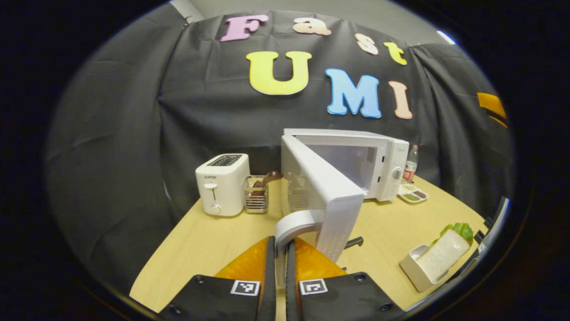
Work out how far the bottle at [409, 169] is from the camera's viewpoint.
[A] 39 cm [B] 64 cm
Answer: [B]
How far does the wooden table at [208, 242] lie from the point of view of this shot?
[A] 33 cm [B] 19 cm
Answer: [A]
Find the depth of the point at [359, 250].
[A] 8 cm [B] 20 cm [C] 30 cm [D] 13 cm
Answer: [C]
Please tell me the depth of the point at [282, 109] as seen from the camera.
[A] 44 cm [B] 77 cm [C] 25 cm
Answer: [B]
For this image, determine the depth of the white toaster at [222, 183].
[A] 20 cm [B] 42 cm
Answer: [B]
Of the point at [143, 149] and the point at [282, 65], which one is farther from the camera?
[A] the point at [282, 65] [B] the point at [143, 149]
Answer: [A]
